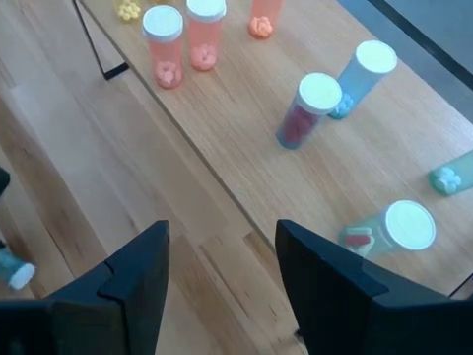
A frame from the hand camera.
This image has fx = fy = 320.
To be in line with the pink medicine bottle at <164, 25>, the fingertips should slide 3.3 cm left.
Seen from the camera, the pink medicine bottle at <164, 25> lies at a depth of 20.8 cm.
